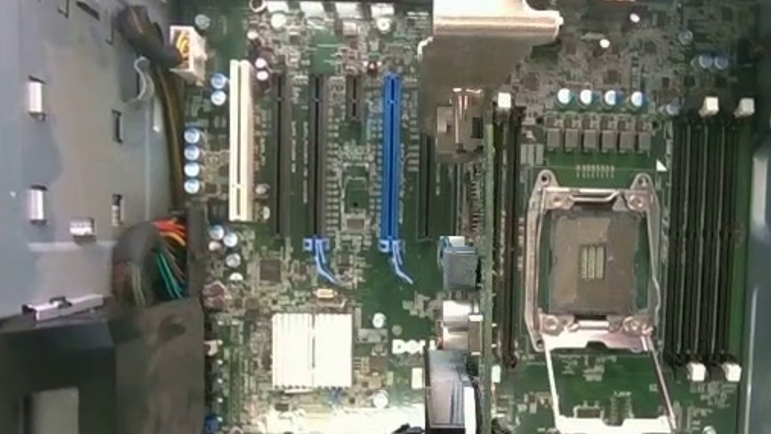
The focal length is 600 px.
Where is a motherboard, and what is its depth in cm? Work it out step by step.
Location: (335, 207)
Opposite edges: (204, 240), (744, 240)
Size in the image = 744 − 204 = 540 px
Actual size ≈ 30.6 cm
Distance = focal length × actual size / size in the image = 600 × 30.6 / 540 = 34.0 cm
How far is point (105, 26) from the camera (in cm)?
26.2
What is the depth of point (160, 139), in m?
0.321
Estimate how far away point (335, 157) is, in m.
0.335
